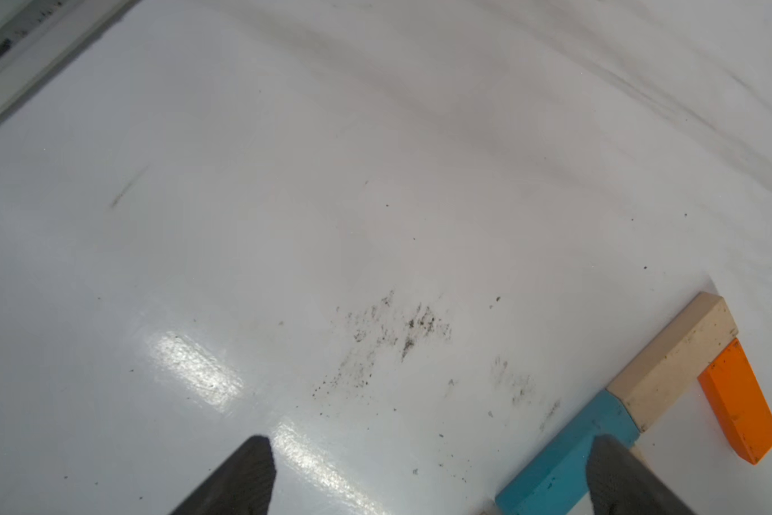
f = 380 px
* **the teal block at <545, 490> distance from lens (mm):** 211
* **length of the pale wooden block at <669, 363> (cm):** 8.7
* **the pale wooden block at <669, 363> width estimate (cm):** 3.3
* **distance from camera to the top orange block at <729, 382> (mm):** 242
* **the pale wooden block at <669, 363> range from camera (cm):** 22.6
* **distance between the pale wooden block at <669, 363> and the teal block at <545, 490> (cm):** 10.1
